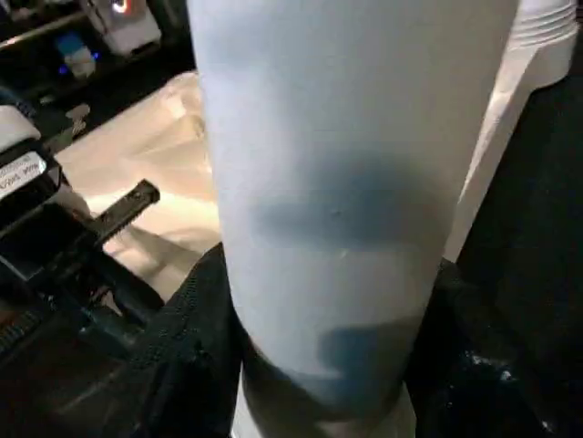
Input: Say how far the surface at [215, 313] is from the white leg at [337, 182].
Output: 40 mm
Input: what's the real distance the surface at [543, 382] to the surface at [328, 396]
Output: 37 mm
Input: what is distance of the white leg at [337, 182] to the camera
Output: 47 mm
Input: Estimate the distance that separates the surface at [55, 415] and the surface at [230, 356].
Output: 185 mm
Input: What's the depth of the surface at [543, 382] in this frame?
Output: 57 mm
Input: For this image, determine the depth of the surface at [400, 356].
Output: 71 mm
Input: More than 90 mm between the camera and the surface at [55, 415]?
Output: yes
Input: What distance is the surface at [328, 396] from the camera at?
Output: 72 mm
